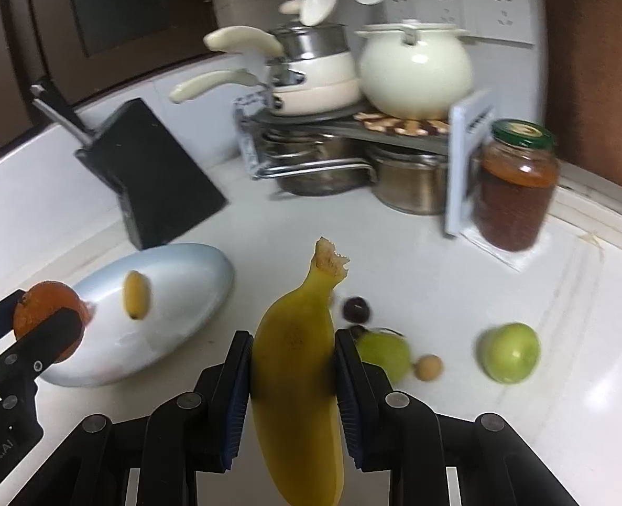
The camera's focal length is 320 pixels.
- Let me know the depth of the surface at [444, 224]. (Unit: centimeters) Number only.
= 41.7
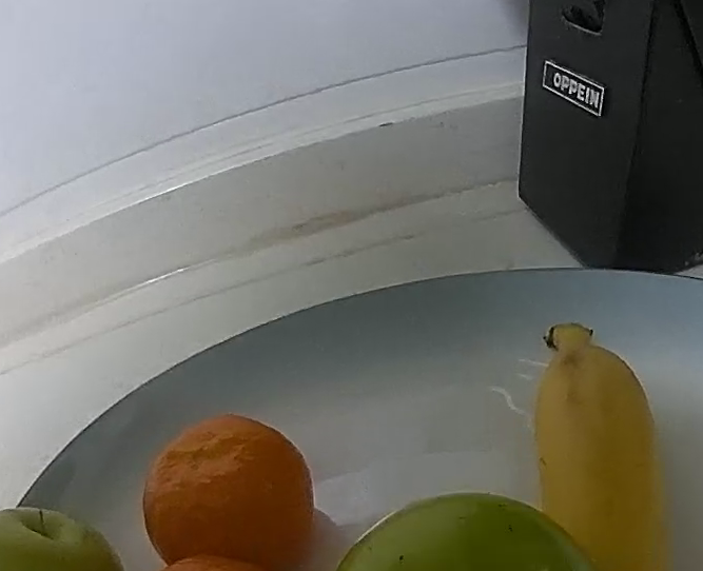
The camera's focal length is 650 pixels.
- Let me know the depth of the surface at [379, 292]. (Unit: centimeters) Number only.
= 21.4
